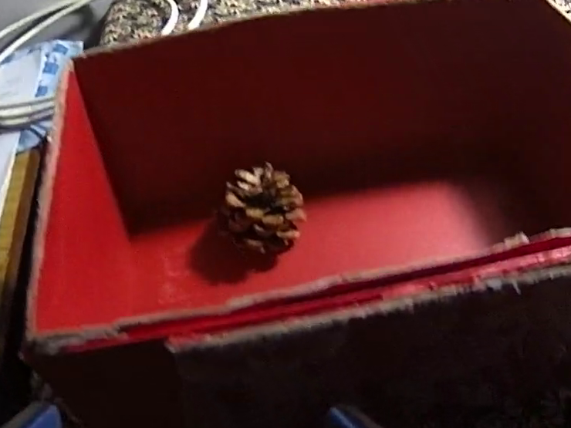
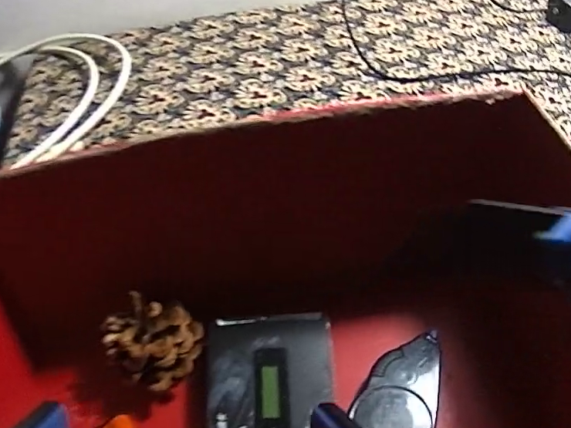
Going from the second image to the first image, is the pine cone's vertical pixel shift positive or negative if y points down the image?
negative
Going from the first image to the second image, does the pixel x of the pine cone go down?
yes
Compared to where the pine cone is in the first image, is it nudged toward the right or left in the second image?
left
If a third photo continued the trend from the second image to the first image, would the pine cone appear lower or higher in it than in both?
higher
